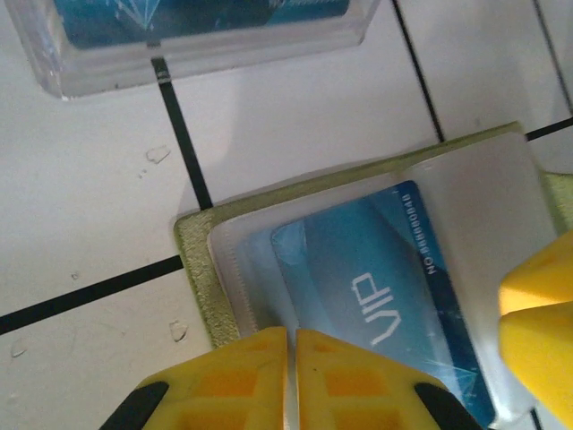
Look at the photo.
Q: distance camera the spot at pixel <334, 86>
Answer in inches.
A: 5 in
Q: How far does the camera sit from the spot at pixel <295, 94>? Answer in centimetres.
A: 12 cm
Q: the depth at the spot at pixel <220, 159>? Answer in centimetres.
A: 10 cm
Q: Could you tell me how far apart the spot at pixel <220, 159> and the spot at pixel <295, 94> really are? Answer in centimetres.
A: 4 cm
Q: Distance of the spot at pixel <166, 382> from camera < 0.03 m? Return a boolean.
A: false
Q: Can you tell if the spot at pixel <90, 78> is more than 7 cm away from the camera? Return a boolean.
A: true
